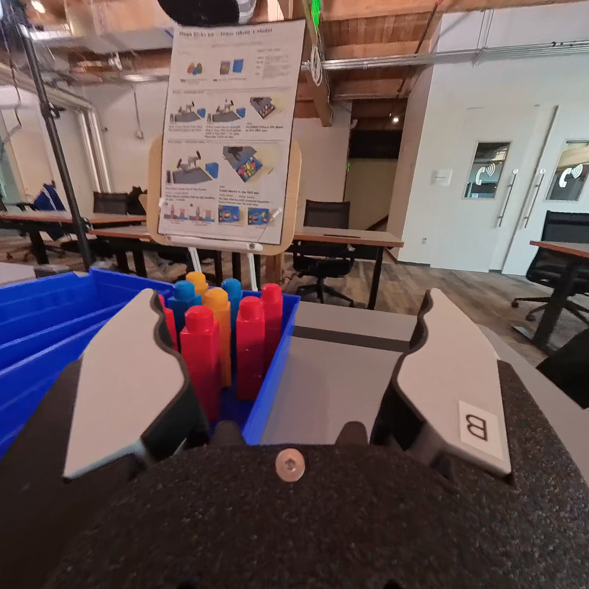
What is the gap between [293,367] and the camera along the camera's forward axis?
39.4cm

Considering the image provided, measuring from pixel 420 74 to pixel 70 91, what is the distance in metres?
5.965

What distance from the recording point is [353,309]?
2.066 ft

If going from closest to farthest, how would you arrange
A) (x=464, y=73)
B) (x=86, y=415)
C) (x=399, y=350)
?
(x=86, y=415), (x=399, y=350), (x=464, y=73)

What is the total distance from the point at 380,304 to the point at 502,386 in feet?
8.786

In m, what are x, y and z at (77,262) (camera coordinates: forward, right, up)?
(3.625, -3.188, 0.466)

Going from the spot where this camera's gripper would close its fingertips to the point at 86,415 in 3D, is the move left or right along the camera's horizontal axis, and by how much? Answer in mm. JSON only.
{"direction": "left", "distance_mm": 50}

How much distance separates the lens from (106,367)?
0.074 metres

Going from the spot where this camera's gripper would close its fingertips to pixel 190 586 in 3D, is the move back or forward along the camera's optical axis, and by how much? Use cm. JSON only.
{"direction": "back", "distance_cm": 10.8}

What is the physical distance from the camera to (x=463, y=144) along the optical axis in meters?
3.749

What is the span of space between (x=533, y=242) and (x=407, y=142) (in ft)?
12.066

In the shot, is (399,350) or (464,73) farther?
(464,73)

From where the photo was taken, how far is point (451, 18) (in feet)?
10.886

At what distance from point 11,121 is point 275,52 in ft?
23.454

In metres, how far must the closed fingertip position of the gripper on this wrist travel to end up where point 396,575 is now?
0.120

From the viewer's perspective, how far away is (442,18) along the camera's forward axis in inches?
131.73

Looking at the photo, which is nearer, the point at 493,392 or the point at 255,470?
the point at 255,470

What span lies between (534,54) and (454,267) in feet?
9.395

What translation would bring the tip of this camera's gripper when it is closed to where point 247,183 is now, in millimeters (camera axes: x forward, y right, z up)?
(356, -94, 215)

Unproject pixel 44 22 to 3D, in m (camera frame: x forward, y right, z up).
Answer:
(3.595, -3.644, 3.957)

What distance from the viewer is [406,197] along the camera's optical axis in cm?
433.2

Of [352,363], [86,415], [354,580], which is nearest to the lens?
[354,580]

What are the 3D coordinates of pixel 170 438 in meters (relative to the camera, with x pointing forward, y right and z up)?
(0.065, -0.033, -0.038)

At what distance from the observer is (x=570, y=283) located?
1.717 m

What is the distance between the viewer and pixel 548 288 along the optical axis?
11.313 feet

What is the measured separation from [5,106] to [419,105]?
7.242m

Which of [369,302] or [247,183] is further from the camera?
[369,302]
